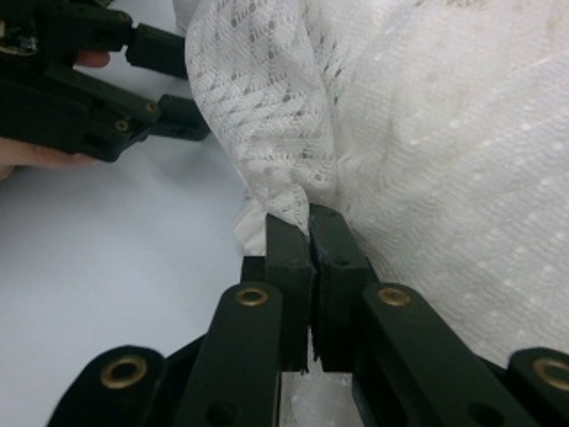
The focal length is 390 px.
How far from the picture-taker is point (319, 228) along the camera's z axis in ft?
0.309

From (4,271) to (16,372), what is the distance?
54mm

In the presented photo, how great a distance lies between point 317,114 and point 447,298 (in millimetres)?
76

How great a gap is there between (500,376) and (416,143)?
9.1 cm

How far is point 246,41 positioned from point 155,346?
147 mm

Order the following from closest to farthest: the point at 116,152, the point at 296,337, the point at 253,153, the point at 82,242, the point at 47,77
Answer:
the point at 296,337 < the point at 253,153 < the point at 47,77 < the point at 116,152 < the point at 82,242

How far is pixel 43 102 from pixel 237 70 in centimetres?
8.2

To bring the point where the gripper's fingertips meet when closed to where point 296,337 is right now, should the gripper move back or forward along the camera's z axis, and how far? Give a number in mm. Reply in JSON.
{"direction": "back", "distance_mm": 31}

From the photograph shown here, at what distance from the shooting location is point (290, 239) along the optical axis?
0.091m

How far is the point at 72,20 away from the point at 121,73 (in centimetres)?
7.1

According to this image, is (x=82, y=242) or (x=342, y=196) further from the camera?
(x=82, y=242)

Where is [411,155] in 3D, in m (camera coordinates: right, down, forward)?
(0.045, -0.020, 0.138)

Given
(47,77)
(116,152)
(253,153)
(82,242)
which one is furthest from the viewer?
(82,242)

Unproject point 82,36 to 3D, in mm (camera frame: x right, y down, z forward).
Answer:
(-96, -84, 179)

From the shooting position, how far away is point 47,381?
186 mm

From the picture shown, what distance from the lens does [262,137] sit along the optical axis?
11.4cm

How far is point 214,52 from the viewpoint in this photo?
12.6cm

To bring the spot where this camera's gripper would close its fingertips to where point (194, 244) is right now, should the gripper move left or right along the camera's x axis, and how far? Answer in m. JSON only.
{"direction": "left", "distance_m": 0.052}

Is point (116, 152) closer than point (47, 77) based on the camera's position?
No

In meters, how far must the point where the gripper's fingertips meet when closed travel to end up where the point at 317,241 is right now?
0.024

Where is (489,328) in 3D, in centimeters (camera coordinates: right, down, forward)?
(6.7, 3.7, 12.8)

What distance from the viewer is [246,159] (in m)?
0.113

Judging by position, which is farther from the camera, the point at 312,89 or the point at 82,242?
the point at 82,242

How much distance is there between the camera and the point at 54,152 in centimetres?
17.4

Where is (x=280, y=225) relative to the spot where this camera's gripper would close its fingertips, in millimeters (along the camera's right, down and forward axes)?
(-5, -3, -13)

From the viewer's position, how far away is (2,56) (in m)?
0.134

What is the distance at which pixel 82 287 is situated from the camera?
199 millimetres
